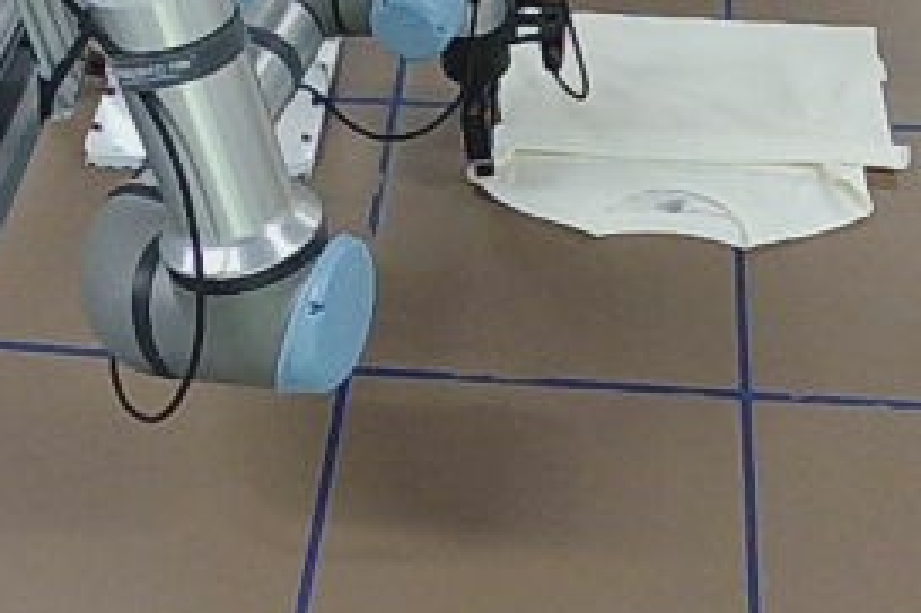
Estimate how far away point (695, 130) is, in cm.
144.9
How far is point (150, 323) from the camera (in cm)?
89.1
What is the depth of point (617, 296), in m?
1.310
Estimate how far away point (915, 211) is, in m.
1.388
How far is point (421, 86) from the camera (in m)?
1.502
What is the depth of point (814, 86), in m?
1.503
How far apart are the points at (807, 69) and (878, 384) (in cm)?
47.1
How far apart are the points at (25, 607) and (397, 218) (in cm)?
56.1
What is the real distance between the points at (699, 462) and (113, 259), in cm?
56.9
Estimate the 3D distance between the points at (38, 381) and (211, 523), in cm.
25.3
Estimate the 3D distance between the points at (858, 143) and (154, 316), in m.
0.890
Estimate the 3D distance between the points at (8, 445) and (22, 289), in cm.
19.8
